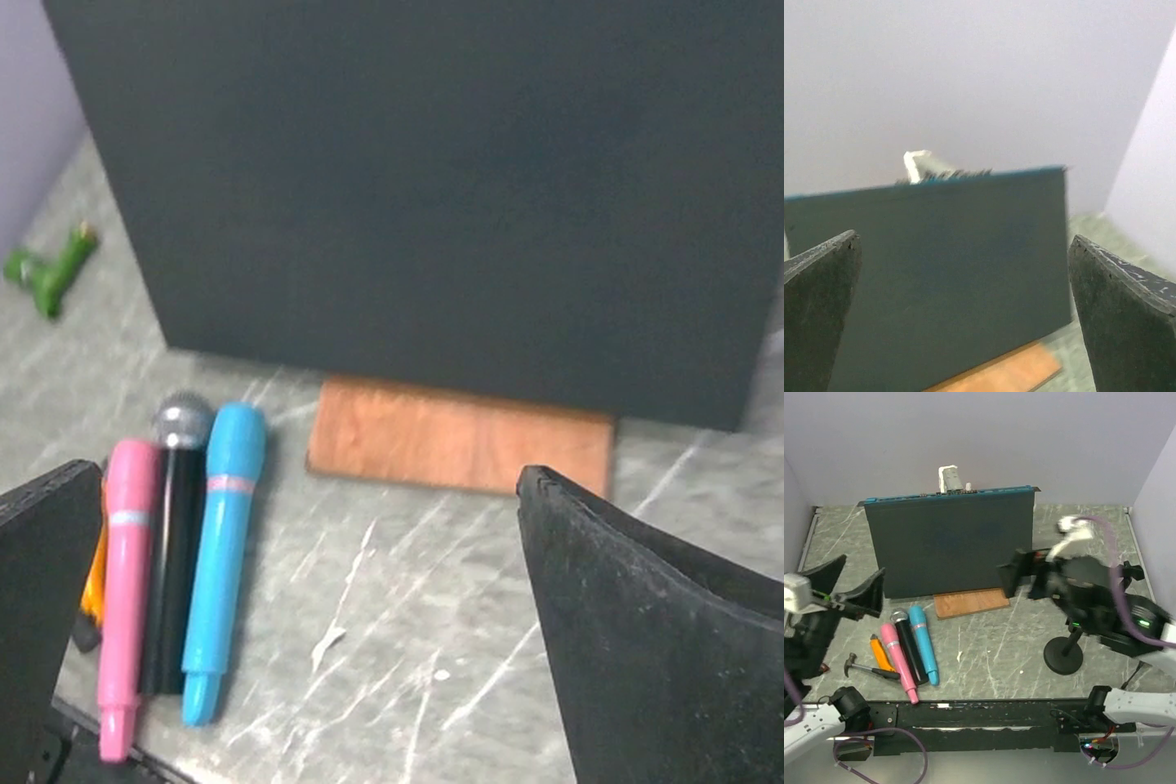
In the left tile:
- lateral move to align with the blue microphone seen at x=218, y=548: Left by 0.081m.
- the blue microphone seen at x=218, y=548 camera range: 0.527m.
